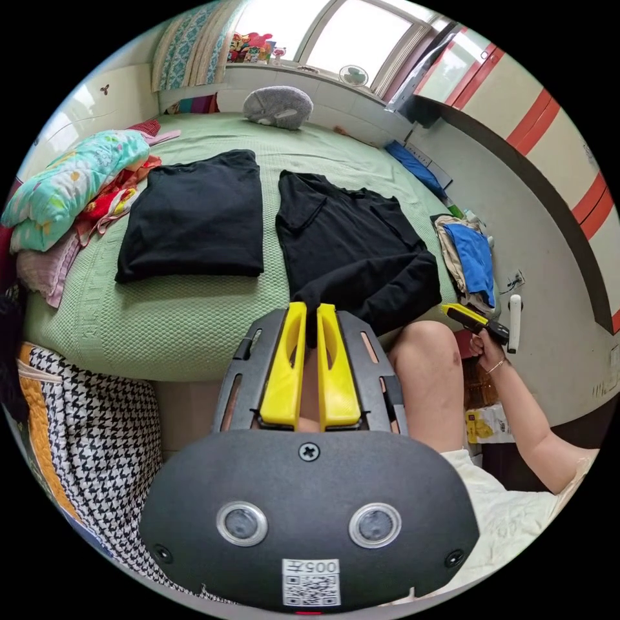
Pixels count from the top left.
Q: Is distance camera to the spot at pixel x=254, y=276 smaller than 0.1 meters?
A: No
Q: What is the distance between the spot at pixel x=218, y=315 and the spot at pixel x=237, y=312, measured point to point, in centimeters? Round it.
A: 3 centimeters
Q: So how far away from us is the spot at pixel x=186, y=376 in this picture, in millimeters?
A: 256 millimeters
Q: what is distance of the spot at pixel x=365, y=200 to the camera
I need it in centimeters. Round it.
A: 51 centimeters
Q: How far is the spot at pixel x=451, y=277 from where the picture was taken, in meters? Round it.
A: 0.50 meters
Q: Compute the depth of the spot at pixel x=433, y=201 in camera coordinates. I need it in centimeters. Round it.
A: 85 centimeters
